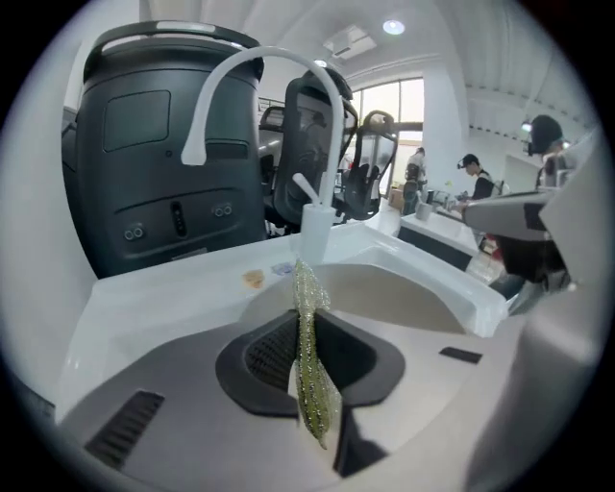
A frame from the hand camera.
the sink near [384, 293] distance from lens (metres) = 0.235
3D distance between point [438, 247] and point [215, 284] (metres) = 0.831
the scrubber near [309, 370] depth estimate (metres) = 0.083
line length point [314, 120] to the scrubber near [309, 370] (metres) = 0.746
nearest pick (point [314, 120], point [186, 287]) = point [186, 287]
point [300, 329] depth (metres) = 0.095
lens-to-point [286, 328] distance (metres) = 0.083
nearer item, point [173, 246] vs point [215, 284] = point [215, 284]
